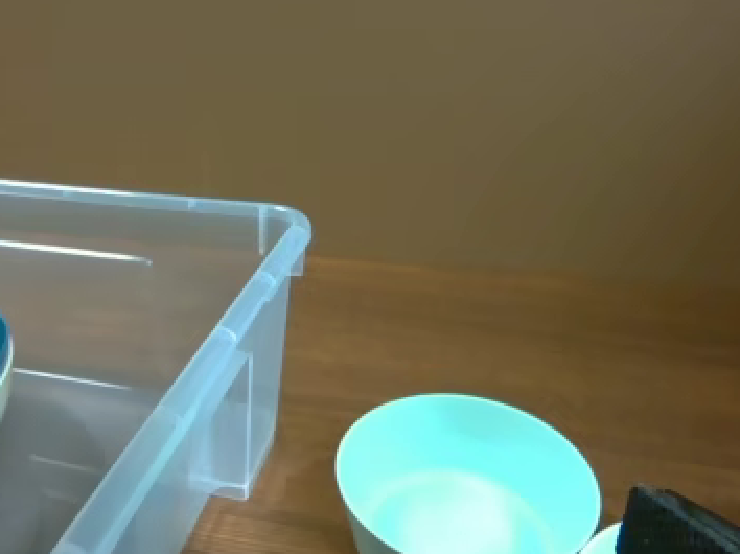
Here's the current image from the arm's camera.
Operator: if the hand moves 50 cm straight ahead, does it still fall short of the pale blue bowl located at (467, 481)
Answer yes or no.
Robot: no
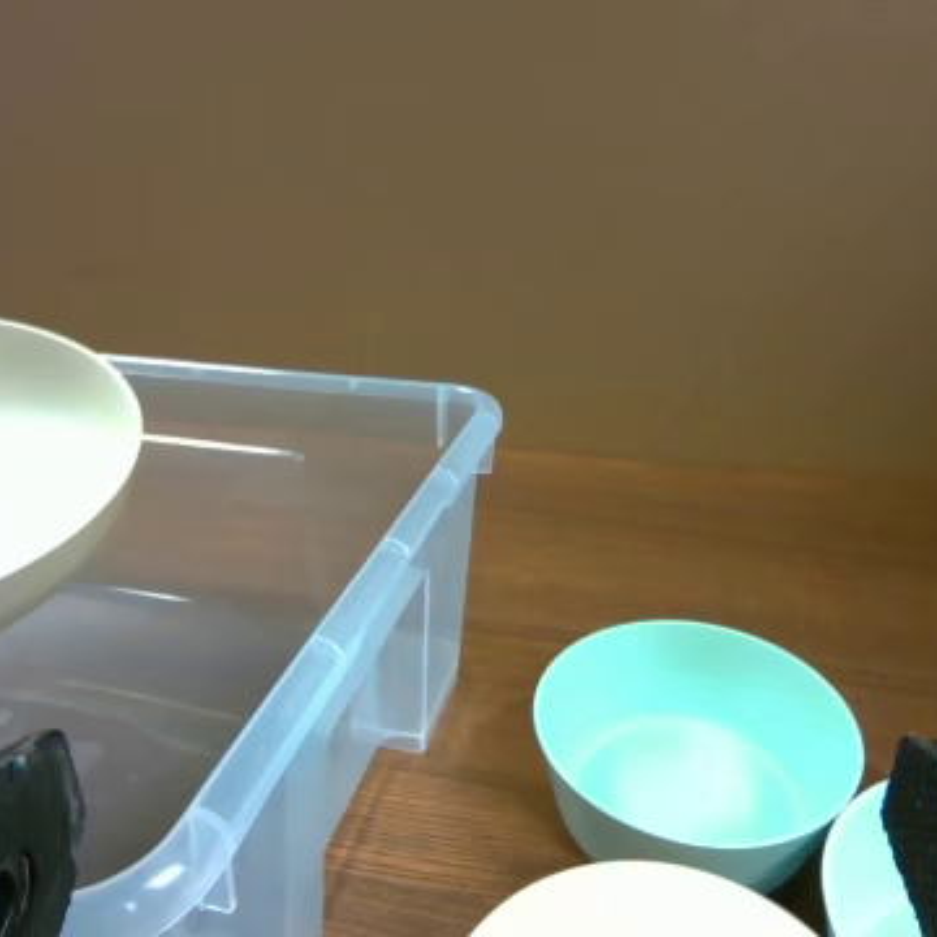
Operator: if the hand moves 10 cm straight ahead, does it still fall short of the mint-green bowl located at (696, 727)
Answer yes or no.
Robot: yes
